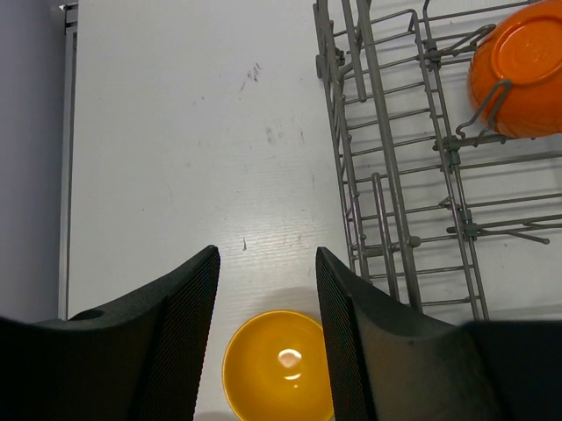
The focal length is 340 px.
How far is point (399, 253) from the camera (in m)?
0.357
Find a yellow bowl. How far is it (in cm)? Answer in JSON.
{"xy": [276, 379], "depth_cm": 34.2}
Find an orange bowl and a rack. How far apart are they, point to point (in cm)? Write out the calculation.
Orange bowl: pixel (520, 52), depth ≈ 27.0 cm
Rack: pixel (426, 47), depth ≈ 37.1 cm
Offset across the image ≈ 6.1 cm
Depth offset = 37.1 − 27.0 = 10.1 cm
Straight-line distance = √(offset across the image² + depth offset²) = √(6.1² + 10.1²) = 11.8 cm
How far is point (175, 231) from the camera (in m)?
0.403
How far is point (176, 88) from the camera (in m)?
0.435
